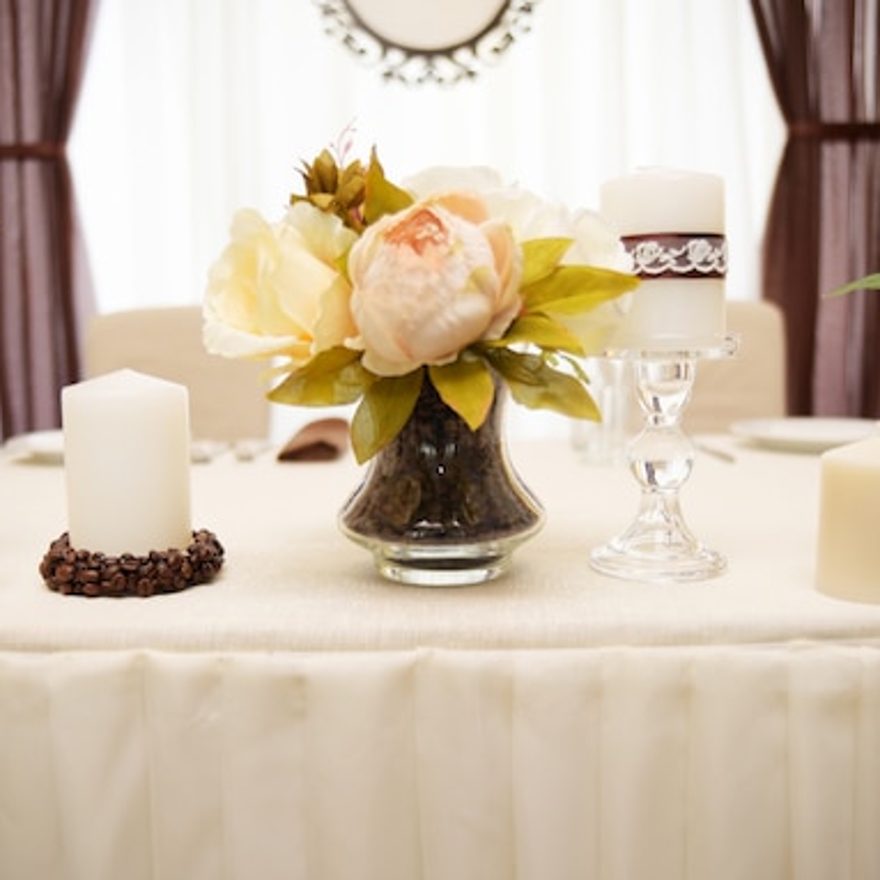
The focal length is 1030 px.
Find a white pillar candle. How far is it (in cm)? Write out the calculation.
Pixel: (127, 462)
Endpoints: (120, 371), (136, 554)
Size in the image = √((136 - 120)² + (554 - 371)²) = 184 px
Real size ≈ 10.9 cm
Distance from the camera = focal length · real size / size in the image = 1030 · 10.9 / 184 = 61.0 cm
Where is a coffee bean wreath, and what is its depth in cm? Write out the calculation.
Pixel: (132, 568)
Endpoints: (42, 573), (221, 561)
Size in the image = √((221 - 42)² + (573 - 561)²) = 179 px
Real size ≈ 10.5 cm
Distance from the camera = focal length · real size / size in the image = 1030 · 10.5 / 179 = 60.4 cm
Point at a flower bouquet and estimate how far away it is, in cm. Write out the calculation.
Pixel: (423, 343)
Endpoints: (327, 150), (511, 550)
Size in the image = √((511 - 327)² + (550 - 150)²) = 440 px
Real size ≈ 24.2 cm
Distance from the camera = focal length · real size / size in the image = 1030 · 24.2 / 440 = 56.6 cm
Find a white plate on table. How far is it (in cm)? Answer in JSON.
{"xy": [809, 433], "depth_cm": 115.6}
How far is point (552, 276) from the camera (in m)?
0.570
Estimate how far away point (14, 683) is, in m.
0.550
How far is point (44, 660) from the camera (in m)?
0.550
